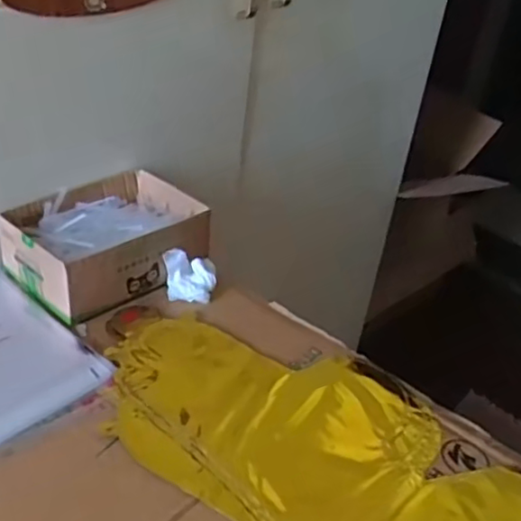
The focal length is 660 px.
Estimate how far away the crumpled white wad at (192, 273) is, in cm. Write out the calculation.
Edges: (182, 249), (182, 301)
Physical span: about 5.3 cm
Span in pixels = 301 - 249 = 52 px
Distance from the camera = focal length * physical span / span in pixels = 660 * 5.3 / 52 = 67.3 cm
